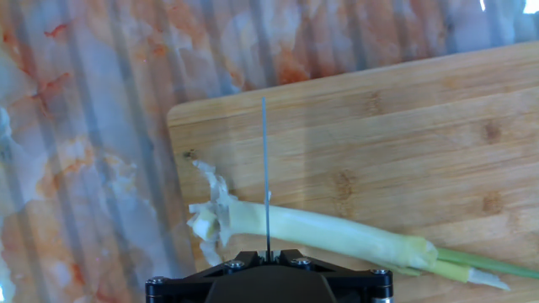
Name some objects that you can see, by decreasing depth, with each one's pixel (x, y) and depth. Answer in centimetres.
- wooden cutting board: [445, 151]; 32.0 cm
- green onion stalk: [224, 216]; 31.6 cm

